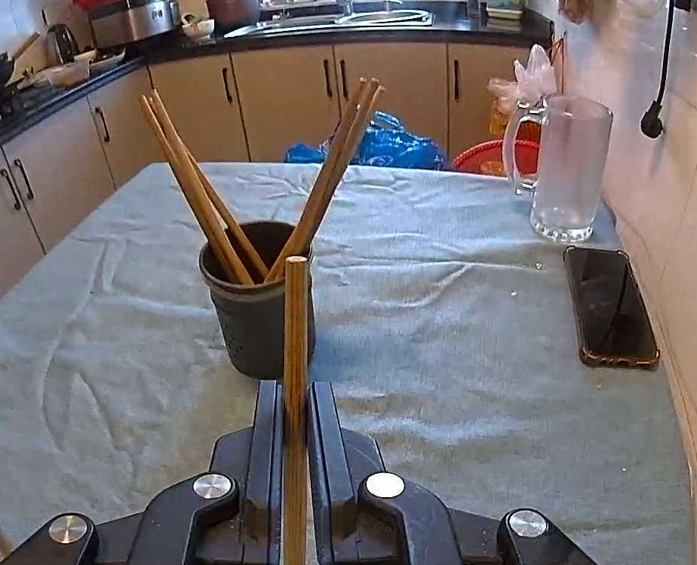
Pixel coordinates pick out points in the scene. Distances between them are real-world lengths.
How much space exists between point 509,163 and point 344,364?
314mm

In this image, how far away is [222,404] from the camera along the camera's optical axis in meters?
0.342

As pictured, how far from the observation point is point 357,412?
0.334 metres

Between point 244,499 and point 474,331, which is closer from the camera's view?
point 244,499

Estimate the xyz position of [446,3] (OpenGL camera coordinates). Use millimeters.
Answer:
(442, 1149, -1651)

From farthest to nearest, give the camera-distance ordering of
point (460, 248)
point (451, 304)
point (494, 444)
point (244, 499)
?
1. point (460, 248)
2. point (451, 304)
3. point (494, 444)
4. point (244, 499)

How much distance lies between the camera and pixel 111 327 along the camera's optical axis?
1.342 feet

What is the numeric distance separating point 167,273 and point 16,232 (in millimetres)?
904

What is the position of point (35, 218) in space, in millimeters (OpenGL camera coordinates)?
(-882, 184, -1092)

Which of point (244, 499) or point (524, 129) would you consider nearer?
point (244, 499)

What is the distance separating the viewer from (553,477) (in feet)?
0.915

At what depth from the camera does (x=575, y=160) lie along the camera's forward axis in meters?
0.437

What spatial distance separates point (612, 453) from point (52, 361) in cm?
48.7

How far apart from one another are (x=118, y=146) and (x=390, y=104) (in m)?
0.943

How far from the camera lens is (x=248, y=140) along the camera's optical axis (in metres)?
1.635

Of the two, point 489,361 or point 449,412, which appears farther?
point 489,361

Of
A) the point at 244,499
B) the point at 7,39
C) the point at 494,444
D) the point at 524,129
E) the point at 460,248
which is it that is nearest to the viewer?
the point at 244,499

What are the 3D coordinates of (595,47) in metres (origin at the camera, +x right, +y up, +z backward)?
(0.560, 0.501, -0.817)

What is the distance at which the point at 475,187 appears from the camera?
0.593 m

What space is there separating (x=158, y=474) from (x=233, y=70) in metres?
1.497

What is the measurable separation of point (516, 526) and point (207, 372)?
334 mm

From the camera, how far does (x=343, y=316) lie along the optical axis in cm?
41.5

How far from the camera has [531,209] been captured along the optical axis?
549mm
